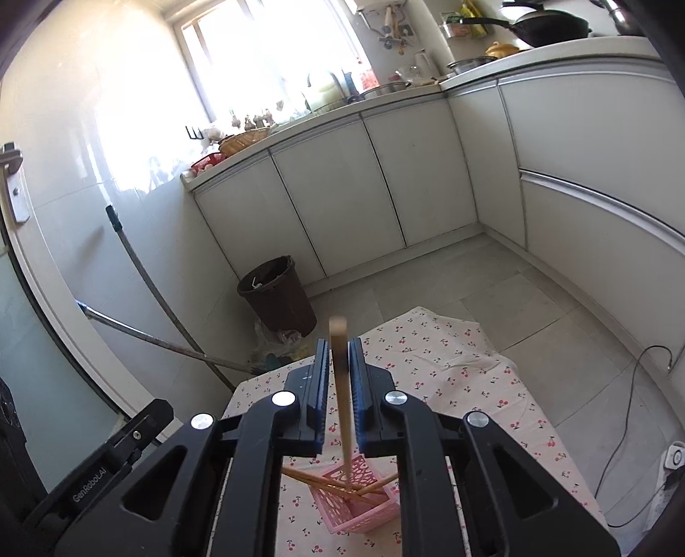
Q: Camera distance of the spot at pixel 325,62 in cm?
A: approximately 123.0 cm
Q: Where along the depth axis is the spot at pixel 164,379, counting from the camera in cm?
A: approximately 57.1 cm
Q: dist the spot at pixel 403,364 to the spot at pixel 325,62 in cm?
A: approximately 173.2 cm
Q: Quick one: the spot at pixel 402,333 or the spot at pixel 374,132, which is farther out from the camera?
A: the spot at pixel 374,132
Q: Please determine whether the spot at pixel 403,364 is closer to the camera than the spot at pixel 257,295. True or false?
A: true
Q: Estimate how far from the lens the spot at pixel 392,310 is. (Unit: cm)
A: approximately 102.6 cm
